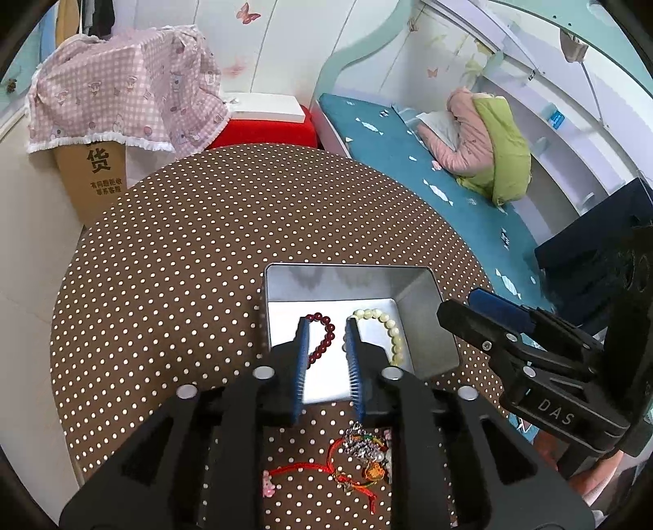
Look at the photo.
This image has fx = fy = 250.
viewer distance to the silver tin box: 19 centimeters
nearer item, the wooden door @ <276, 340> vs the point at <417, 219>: not in view
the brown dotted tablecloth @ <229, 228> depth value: 25 centimeters
